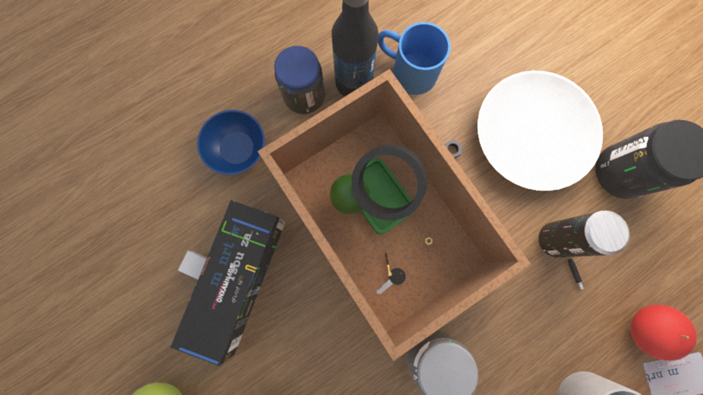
Input: please estimate depth for the jar at 300,79
Output: The jar at 300,79 sits about 563 mm away.
Input: Depth to the block at 192,264, please.
Output: Depth: 597 mm.
Input: From the camera, how far is the mug at 419,52?
Output: Approximately 667 mm.
Input: From the camera, how far is point 336,136?
Output: Approximately 628 mm.
Input: Estimate depth: point 434,222.
Output: Somewhere near 628 mm.
Input: distance the mug at 419,52 and the block at 192,264
Output: It comes to 473 mm.
Input: Distance of point 518,169 from the lens?
Output: The depth is 636 mm.
Input: Does point 557,23 fall at a range of less than 300 mm from the camera? Yes or no?
Output: No.
